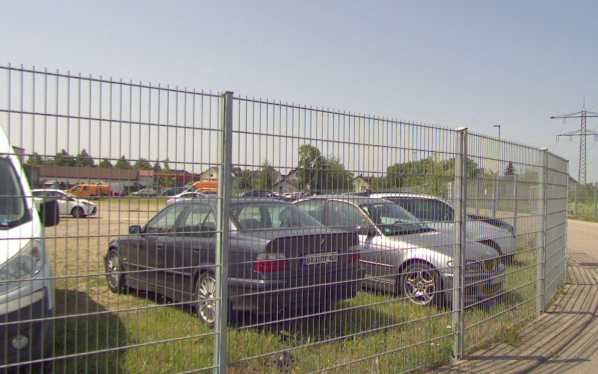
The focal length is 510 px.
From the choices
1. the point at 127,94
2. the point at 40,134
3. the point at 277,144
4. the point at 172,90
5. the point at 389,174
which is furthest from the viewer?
the point at 389,174

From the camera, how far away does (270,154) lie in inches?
130

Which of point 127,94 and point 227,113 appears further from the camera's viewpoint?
point 227,113

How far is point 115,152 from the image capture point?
9.10 feet

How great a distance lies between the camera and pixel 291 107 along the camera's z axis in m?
3.37

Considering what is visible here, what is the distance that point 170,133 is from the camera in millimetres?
2997

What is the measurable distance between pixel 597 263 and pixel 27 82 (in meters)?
12.1

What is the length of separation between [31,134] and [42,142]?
7 centimetres

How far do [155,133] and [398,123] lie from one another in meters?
2.04

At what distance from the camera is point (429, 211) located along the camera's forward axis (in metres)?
4.10

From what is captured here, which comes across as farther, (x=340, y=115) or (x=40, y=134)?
(x=340, y=115)

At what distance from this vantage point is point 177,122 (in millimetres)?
2946

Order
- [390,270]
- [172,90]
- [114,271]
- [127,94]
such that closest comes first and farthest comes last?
[127,94] < [172,90] < [390,270] < [114,271]

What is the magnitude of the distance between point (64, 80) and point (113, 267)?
5.47 metres

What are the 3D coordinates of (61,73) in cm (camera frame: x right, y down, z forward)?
(-122, -56, 267)

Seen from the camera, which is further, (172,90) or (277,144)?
(277,144)

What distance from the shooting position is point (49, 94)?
2.64 meters

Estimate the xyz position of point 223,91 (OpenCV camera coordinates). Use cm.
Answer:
(-46, -56, 310)

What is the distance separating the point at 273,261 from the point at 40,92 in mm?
2874

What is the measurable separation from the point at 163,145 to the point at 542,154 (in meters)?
5.32

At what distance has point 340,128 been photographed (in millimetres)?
3765

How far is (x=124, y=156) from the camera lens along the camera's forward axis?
9.25ft

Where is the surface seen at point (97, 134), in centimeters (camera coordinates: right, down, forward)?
(-105, -26, 269)
